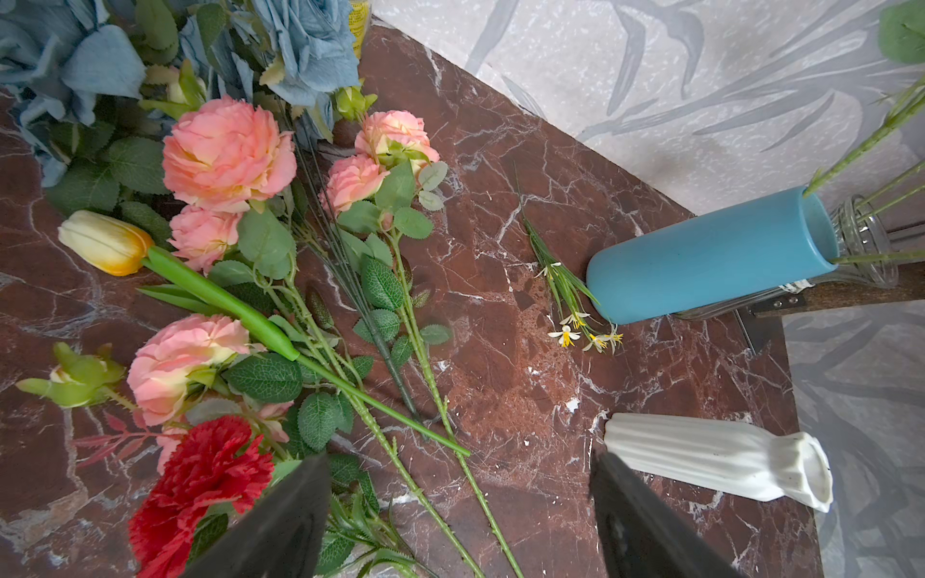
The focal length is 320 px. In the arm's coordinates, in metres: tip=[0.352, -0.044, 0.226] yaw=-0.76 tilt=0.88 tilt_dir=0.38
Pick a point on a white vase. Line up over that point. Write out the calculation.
White vase: at (727, 456)
Spot straight below the gripper: (349, 422)
Gap right in the image ≈ 0.301 m
Gap up in the image ≈ -0.028 m
Image right, in the arm's axes = (cos(yaw), sin(yaw)) = (cos(-0.76), sin(-0.76)) = (0.725, -0.689)
Image up, in the arm's axes = (-sin(yaw), cos(yaw)) = (0.689, 0.725)
Move = gap right · image right + gap up · image up = 0.301 · (0.725, -0.689) + (-0.028) · (0.689, 0.725) = (0.199, -0.228) m
Target = tip + move = (0.352, -0.044) + (0.199, -0.228) = (0.551, -0.272) m
Length of the move = √(0.199² + (-0.228)²) = 0.303 m
Lined up before moving (within 0.02 m)? 0.303 ≥ 0.02, so no
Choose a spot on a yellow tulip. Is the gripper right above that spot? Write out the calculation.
Yellow tulip: at (111, 243)
Spot straight below the gripper: (349, 422)
Gap right in the image ≈ -0.162 m
Gap up in the image ≈ 0.107 m
Image right, in the arm's axes = (cos(yaw), sin(yaw)) = (cos(-0.76), sin(-0.76)) = (0.725, -0.689)
Image up, in the arm's axes = (-sin(yaw), cos(yaw)) = (0.689, 0.725)
Move = gap right · image right + gap up · image up = -0.162 · (0.725, -0.689) + 0.107 · (0.689, 0.725) = (-0.044, 0.189) m
Target = tip + move = (0.352, -0.044) + (-0.044, 0.189) = (0.308, 0.145) m
Length of the move = √((-0.044)² + 0.189²) = 0.194 m
Lined up (within 0.02 m)? 0.194 ≥ 0.02, so no
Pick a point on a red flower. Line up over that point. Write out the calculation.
Red flower: at (210, 476)
Spot straight below the gripper: (349, 422)
Gap right in the image ≈ -0.078 m
Gap up in the image ≈ -0.016 m
Image right, in the arm's axes = (cos(yaw), sin(yaw)) = (cos(-0.76), sin(-0.76)) = (0.725, -0.689)
Image up, in the arm's axes = (-sin(yaw), cos(yaw)) = (0.689, 0.725)
Move = gap right · image right + gap up · image up = -0.078 · (0.725, -0.689) + (-0.016) · (0.689, 0.725) = (-0.068, 0.042) m
Target = tip + move = (0.352, -0.044) + (-0.068, 0.042) = (0.284, -0.002) m
Length of the move = √((-0.068)² + 0.042²) = 0.080 m
Lined up before moving (within 0.02 m)? 0.080 ≥ 0.02, so no
